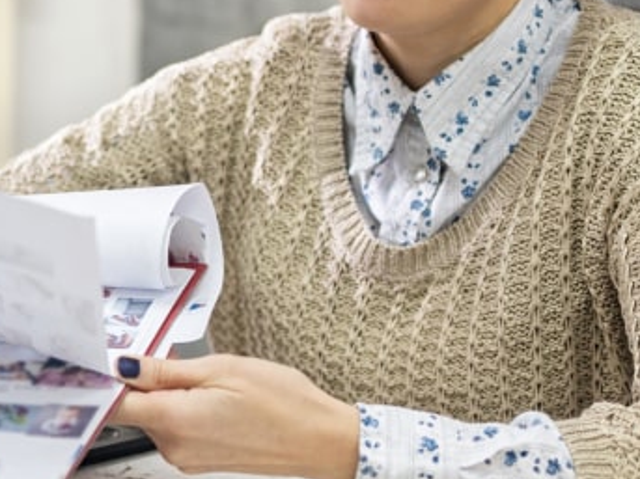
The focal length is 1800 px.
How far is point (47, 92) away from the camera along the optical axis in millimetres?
3618

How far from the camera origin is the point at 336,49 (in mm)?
1700

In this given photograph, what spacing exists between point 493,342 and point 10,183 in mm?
507

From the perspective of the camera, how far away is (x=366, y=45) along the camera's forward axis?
165 centimetres

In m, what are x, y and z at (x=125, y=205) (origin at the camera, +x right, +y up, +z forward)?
(-0.14, 0.02, 1.30)

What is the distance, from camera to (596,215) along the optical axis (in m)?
1.46

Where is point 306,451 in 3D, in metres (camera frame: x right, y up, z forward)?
(-0.01, -0.14, 1.22)

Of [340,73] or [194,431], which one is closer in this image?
[194,431]

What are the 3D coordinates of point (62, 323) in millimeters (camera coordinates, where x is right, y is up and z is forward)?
(-164, -54, 1139)

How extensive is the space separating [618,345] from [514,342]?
83 mm

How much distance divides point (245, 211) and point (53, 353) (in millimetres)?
531

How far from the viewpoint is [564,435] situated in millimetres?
1259

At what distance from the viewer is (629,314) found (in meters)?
1.38

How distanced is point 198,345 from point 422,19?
1.42 feet

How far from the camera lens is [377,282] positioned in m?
1.56

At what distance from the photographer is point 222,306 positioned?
1721 millimetres

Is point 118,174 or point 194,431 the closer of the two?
point 194,431

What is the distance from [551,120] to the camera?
151cm

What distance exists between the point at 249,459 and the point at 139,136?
588 mm

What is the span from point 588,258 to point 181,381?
1.34 feet
